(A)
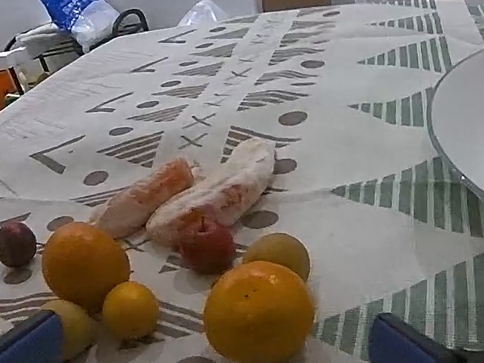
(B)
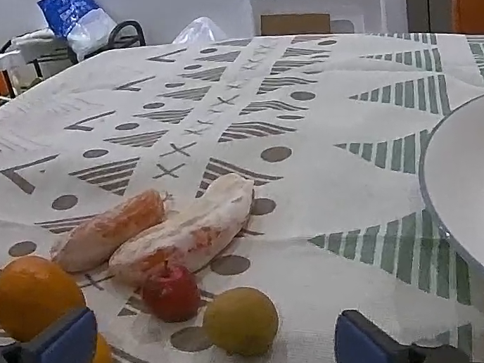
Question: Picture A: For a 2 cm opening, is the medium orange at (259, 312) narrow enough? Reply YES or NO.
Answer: NO

